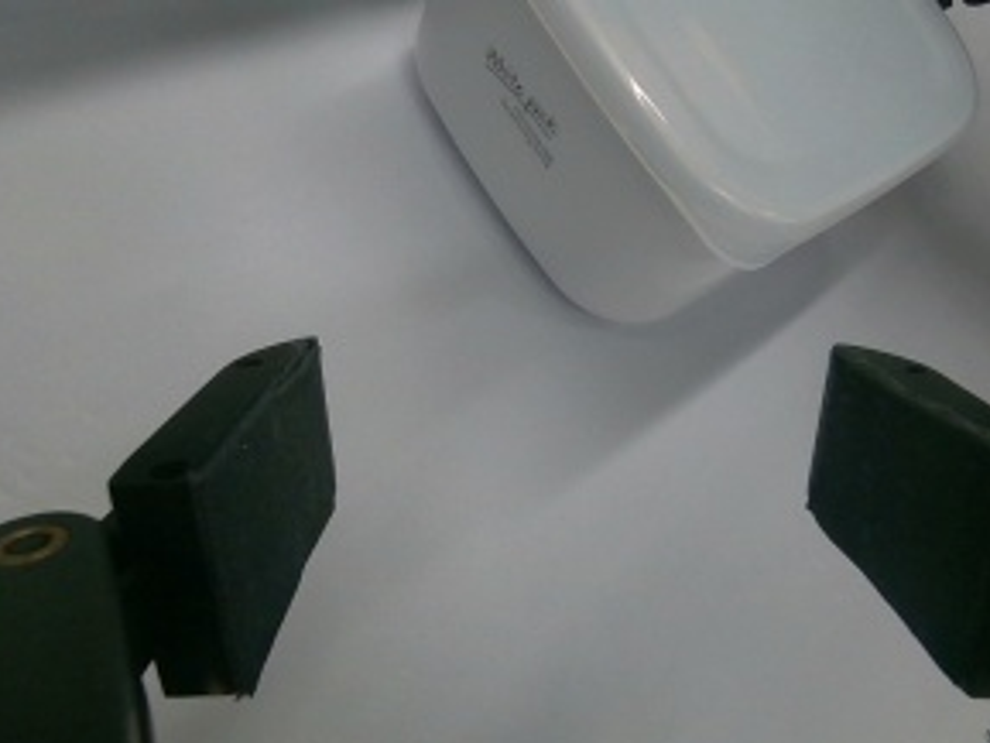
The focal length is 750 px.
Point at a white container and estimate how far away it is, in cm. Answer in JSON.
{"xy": [676, 128], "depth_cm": 14.3}
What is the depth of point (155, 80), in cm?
17.2
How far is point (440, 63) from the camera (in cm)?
18.7
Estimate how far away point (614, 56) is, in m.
0.14
